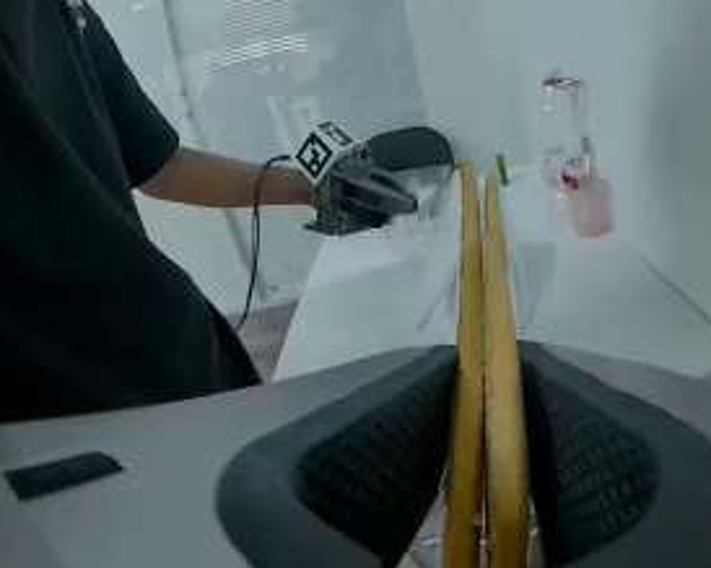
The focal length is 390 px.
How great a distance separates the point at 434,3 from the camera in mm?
1353

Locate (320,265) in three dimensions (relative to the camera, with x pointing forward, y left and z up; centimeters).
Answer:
(89.4, 7.6, 3.8)

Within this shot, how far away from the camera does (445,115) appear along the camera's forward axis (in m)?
1.627

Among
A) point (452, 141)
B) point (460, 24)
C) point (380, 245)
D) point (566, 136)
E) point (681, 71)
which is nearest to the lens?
point (681, 71)

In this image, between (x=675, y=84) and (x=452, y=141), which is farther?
(x=452, y=141)

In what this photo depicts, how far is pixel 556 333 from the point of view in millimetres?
490

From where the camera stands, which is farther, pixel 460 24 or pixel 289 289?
pixel 289 289

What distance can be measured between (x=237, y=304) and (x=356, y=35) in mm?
1562

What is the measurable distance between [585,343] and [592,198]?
0.954ft

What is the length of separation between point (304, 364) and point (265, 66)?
5.103 feet

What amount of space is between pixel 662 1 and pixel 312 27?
5.391 feet

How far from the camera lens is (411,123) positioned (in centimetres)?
172.7

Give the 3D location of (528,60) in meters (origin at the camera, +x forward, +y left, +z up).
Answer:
(0.775, -0.401, 0.532)

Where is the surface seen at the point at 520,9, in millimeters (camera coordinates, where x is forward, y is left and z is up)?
(704, -359, 637)

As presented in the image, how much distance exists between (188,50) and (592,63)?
1.880 m

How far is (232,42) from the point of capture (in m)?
1.649

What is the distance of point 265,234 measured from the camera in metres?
2.111

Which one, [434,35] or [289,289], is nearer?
[434,35]

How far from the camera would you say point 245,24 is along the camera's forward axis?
1.594 meters

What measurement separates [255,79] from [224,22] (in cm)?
31.0

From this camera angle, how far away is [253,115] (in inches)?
71.61

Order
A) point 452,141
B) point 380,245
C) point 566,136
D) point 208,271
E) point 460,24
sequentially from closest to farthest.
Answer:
1. point 566,136
2. point 380,245
3. point 460,24
4. point 452,141
5. point 208,271

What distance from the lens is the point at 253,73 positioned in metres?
1.712
